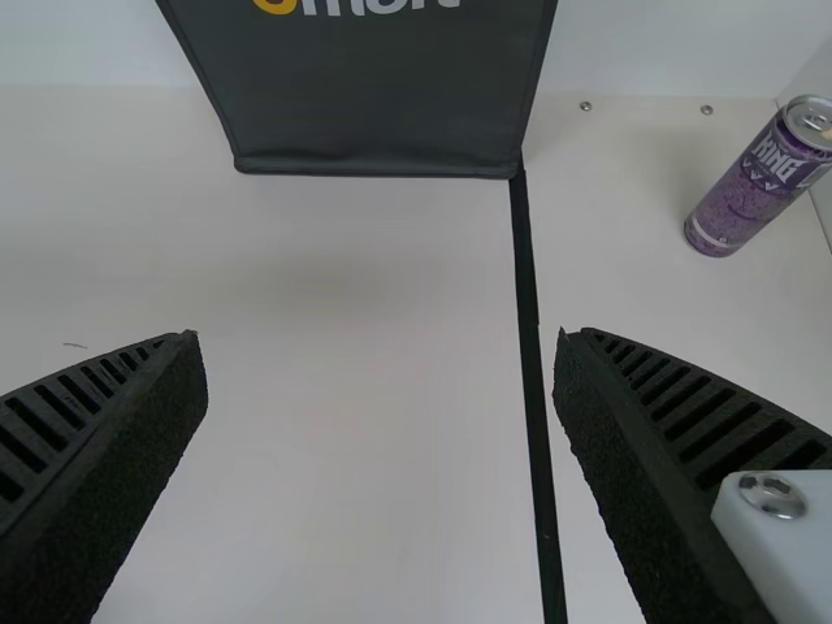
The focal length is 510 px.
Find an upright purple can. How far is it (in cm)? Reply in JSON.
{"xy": [765, 181], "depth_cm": 40.7}
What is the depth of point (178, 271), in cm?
48.9
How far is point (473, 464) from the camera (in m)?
0.419
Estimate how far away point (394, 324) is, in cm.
46.9
